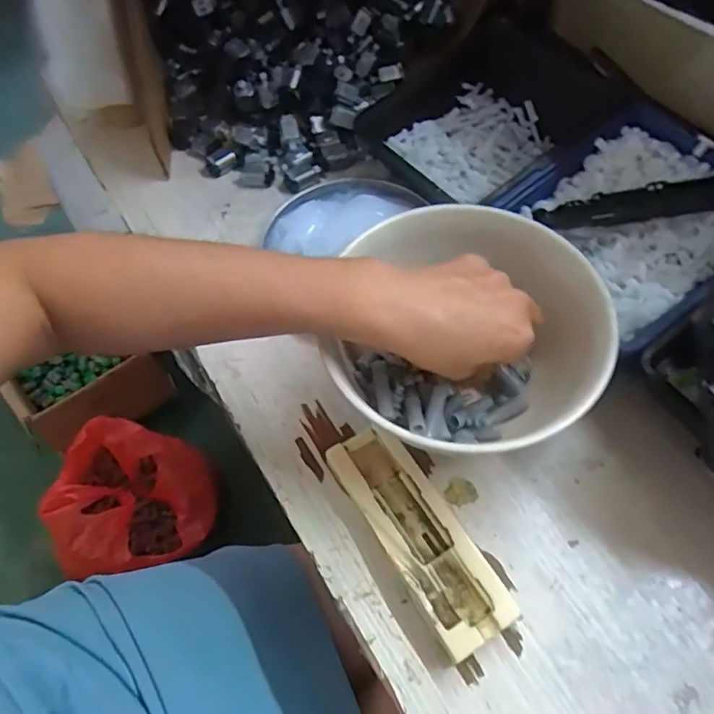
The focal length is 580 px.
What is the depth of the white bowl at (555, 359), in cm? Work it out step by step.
Edge pixels: (317, 342), (618, 342)
Real span: about 18.6 cm
Apparent span = 618 - 317 = 301 px
Depth = focal length * real span / apparent span = 580 * 18.6 / 301 = 35.8 cm
